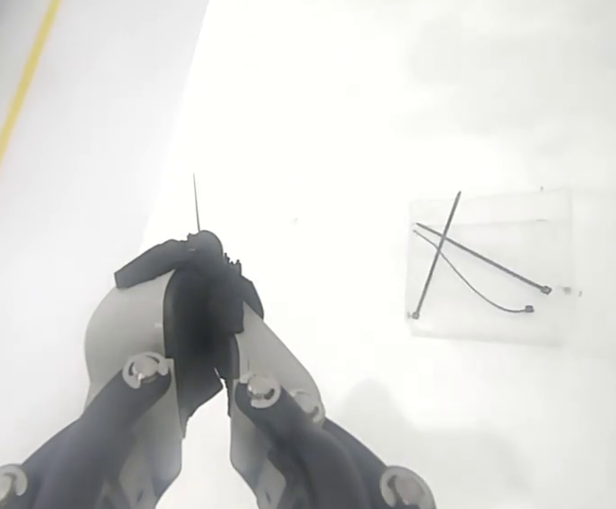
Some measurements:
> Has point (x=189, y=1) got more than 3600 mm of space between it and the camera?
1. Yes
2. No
2. No
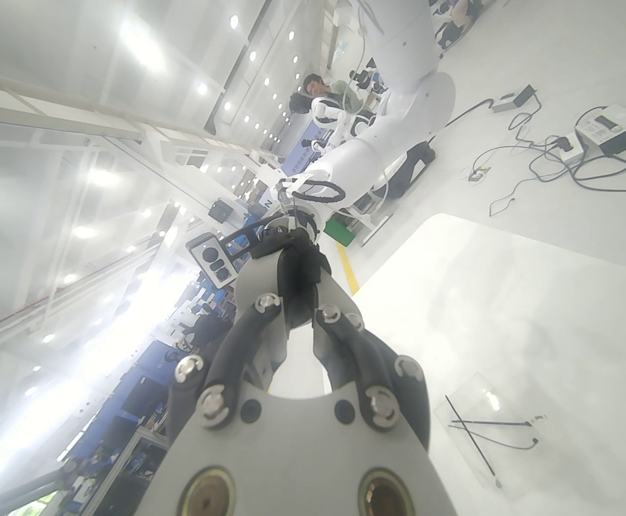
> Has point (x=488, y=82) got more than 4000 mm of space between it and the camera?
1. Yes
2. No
2. No
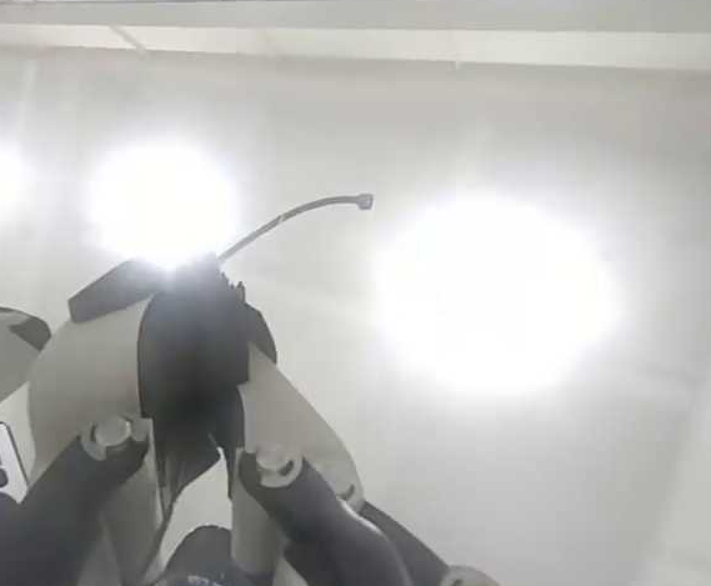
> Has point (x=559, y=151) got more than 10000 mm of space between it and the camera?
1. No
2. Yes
1. No
